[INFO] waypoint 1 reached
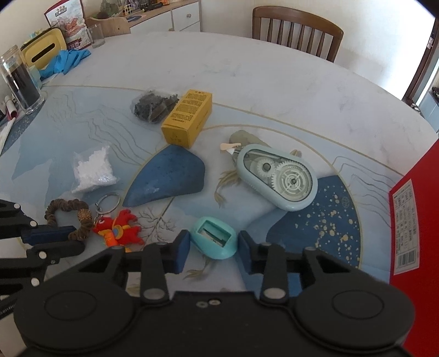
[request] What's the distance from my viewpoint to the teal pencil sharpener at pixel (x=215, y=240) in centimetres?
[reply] 13.8 centimetres
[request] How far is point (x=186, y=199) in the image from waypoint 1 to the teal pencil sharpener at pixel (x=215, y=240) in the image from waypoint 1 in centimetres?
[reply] 7.0 centimetres
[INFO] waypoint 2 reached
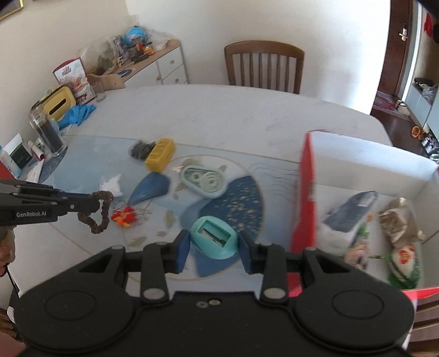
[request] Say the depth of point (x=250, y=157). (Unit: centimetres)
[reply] 39.8 centimetres
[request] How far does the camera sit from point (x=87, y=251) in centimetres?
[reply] 30.8 centimetres
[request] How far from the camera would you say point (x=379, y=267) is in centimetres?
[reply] 22.2 centimetres
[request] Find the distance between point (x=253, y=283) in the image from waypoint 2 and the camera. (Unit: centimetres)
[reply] 25.6 centimetres
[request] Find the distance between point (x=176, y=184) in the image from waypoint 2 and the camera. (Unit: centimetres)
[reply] 38.0 centimetres
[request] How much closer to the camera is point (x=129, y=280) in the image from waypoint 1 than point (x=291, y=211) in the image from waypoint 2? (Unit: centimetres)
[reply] 16.6 centimetres
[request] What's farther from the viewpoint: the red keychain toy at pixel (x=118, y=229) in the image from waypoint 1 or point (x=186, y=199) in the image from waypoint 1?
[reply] Point (x=186, y=199) in the image from waypoint 1
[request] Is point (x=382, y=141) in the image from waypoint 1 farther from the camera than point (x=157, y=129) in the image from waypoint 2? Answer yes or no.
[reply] No
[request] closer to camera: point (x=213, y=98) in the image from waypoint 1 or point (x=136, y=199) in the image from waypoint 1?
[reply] Point (x=136, y=199) in the image from waypoint 1
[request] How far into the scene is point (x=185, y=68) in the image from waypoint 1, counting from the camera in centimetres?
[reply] 32.7 centimetres
